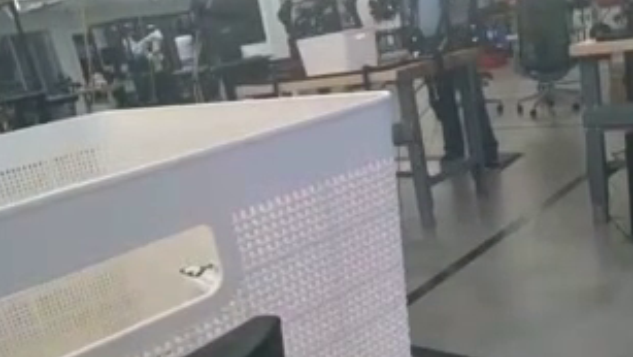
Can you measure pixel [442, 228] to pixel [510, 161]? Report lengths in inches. approximately 44.2 inches
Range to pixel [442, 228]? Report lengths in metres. approximately 3.685 metres
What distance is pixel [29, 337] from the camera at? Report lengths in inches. approximately 21.1 inches
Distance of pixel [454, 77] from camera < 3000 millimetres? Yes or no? no
